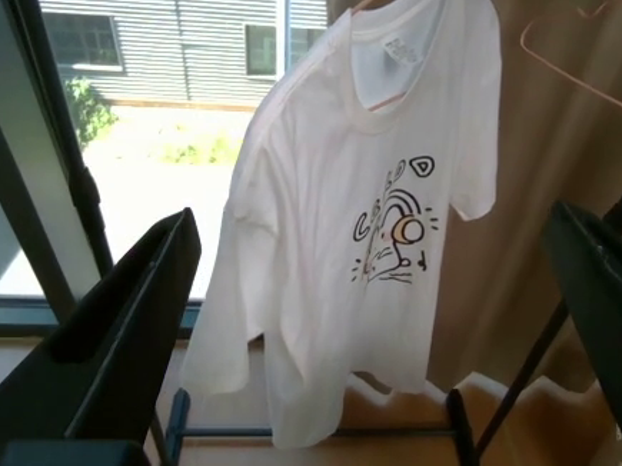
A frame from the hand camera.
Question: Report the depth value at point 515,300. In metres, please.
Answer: 1.103m

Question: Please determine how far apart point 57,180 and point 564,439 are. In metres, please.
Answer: 1.437m

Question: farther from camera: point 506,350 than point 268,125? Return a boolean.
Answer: True

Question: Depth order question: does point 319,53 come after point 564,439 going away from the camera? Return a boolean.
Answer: False

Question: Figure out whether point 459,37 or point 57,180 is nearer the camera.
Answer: Point 459,37

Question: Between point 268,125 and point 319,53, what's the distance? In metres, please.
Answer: 0.076m

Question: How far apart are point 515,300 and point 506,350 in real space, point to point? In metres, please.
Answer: 0.197m

